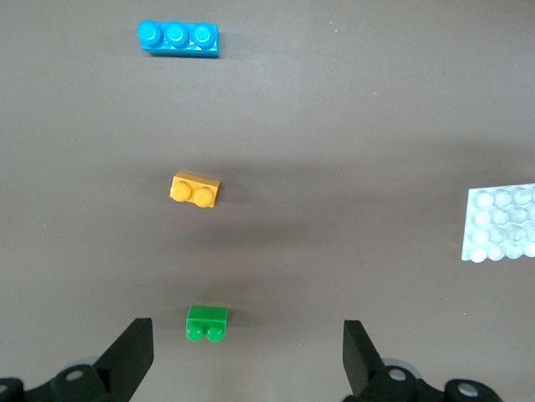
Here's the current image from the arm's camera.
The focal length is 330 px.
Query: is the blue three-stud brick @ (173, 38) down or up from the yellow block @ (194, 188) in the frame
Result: up
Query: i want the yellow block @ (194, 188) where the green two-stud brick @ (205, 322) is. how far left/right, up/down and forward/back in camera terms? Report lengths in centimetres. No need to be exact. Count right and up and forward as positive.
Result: [0, -21, 6]
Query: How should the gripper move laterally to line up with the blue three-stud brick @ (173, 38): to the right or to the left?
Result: left
